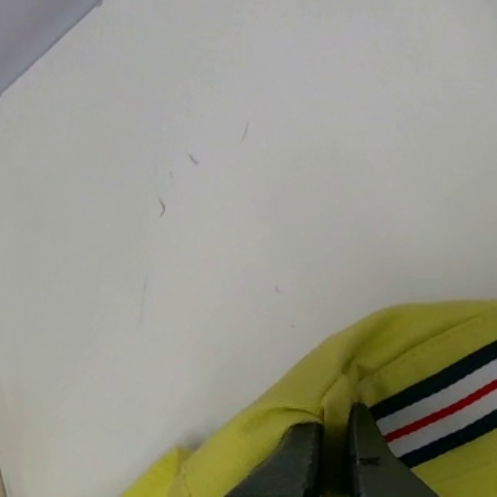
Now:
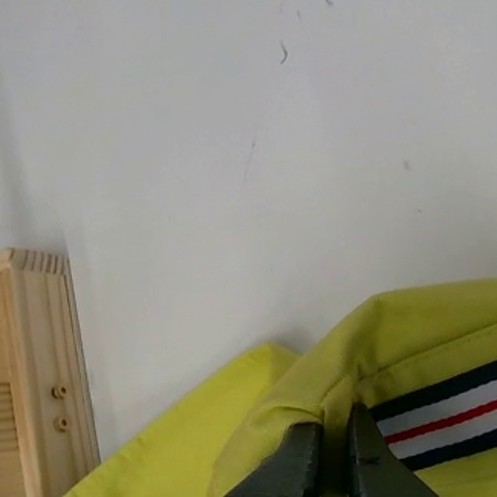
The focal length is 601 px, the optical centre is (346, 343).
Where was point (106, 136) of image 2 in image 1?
[8, 266]
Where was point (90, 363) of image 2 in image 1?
[7, 477]
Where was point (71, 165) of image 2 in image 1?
out of view
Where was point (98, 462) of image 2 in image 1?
out of view
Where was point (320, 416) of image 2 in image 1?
on the gripper
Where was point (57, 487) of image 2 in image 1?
out of view
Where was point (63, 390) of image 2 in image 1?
out of view
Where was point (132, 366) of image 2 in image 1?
[47, 474]
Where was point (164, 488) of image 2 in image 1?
out of view
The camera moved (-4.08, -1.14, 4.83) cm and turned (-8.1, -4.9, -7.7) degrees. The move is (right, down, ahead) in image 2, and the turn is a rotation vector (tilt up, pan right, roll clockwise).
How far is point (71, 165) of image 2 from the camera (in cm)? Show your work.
Same point in image 1: out of view, so can't triangulate
Depth ≈ 46.9 cm
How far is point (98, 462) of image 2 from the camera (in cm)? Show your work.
Same point in image 1: out of view, so can't triangulate
Depth ≈ 44.6 cm
